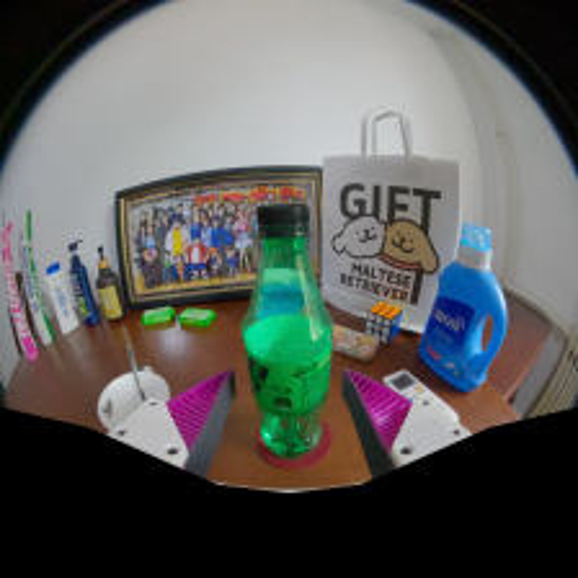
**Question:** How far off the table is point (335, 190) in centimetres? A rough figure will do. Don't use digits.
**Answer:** twenty-eight centimetres

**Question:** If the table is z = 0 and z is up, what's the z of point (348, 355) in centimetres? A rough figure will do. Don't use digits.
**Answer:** zero centimetres

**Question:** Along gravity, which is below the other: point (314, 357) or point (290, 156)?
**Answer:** point (314, 357)

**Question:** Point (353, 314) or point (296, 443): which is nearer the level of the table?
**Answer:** point (353, 314)

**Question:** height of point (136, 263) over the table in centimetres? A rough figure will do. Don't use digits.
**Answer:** fourteen centimetres

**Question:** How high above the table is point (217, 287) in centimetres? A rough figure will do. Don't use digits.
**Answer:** four centimetres

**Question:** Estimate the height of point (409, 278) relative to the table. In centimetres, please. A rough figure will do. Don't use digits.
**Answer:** twelve centimetres

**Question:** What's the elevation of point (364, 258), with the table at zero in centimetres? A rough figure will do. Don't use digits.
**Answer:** fourteen centimetres

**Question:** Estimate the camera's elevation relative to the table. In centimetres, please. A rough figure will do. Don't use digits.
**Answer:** twenty-five centimetres

